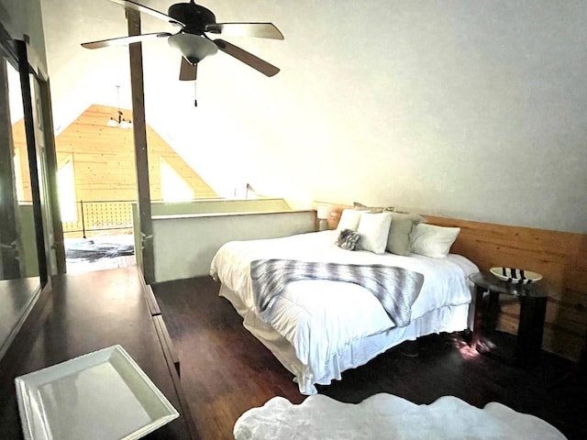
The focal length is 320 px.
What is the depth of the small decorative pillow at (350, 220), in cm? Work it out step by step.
Opposite edges: (346, 208), (339, 232)
Physical size: about 27.4 cm
Size in the image = sqrt((346 - 339)^2 + (232 - 208)^2) = 25 px
Depth = focal length * physical size / size in the image = 320 * 27.4 / 25 = 350.7 cm
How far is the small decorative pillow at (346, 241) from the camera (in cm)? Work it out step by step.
Opposite edges: (338, 236), (358, 244)
Physical size: about 22.7 cm
Size in the image = sqrt((358 - 338)^2 + (244 - 236)^2) = 22 px
Depth = focal length * physical size / size in the image = 320 * 22.7 / 22 = 330.2 cm
